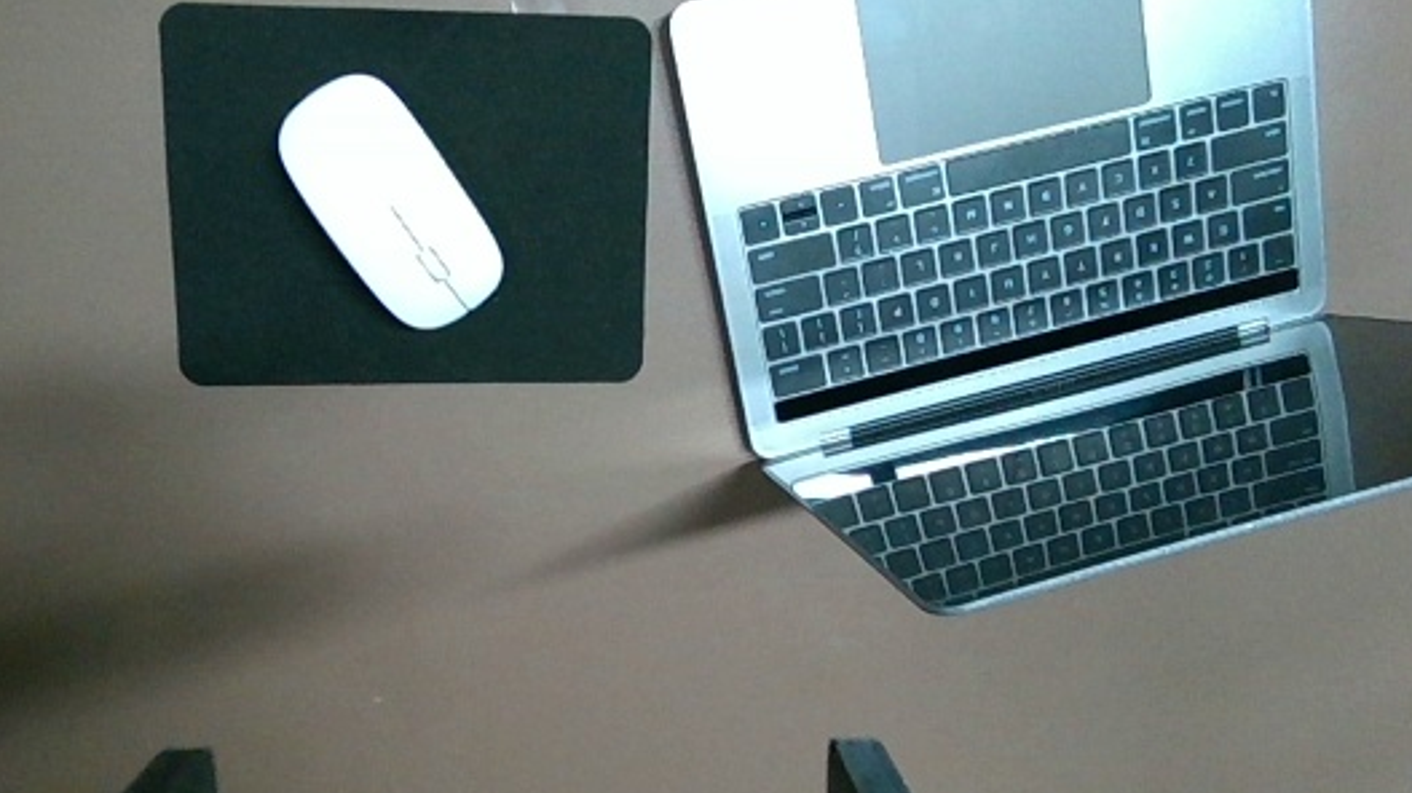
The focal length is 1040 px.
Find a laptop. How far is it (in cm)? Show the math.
Pixel: (1008, 175)
Endpoints: (728, 325), (1320, 199)
Size in the image = √((1320 − 728)² + (325 − 199)²) = 605 px
True size ≈ 30.1 cm
Distance from the camera = focal length × true size ÷ size in the image = 1040 × 30.1 ÷ 605 = 51.7 cm
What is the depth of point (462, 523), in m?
0.489
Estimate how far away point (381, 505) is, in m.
0.482
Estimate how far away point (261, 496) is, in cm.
47.4
